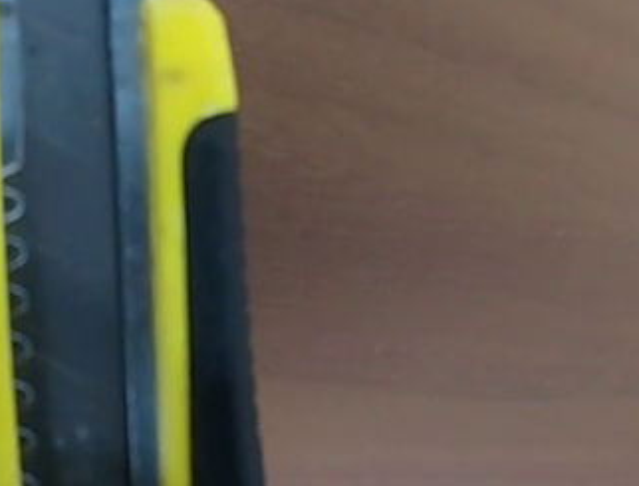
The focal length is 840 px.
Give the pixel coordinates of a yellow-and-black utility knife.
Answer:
(68,296)

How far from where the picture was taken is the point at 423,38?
1.022 ft

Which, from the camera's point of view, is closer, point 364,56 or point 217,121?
point 217,121

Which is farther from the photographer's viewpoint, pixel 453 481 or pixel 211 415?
pixel 453 481

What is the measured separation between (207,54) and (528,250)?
28.2 centimetres

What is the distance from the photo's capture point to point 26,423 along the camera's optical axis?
2.66 inches

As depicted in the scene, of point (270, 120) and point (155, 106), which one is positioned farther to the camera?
point (270, 120)

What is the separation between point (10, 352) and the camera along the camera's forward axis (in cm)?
6.7

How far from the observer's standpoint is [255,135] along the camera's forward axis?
273 millimetres

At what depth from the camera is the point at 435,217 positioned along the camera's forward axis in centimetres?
30.8

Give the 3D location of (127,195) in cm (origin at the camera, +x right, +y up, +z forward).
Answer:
(-1.6, 0.4, 6.9)

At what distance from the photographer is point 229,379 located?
6.8 centimetres

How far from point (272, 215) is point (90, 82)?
20.5 centimetres

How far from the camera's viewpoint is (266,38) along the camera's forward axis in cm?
27.7

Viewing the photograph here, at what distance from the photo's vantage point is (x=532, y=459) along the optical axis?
1.082 ft

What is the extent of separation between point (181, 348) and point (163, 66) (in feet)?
0.07

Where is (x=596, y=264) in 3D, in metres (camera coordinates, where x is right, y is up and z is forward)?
(0.124, -0.012, 0.353)

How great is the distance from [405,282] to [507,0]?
5.10 inches
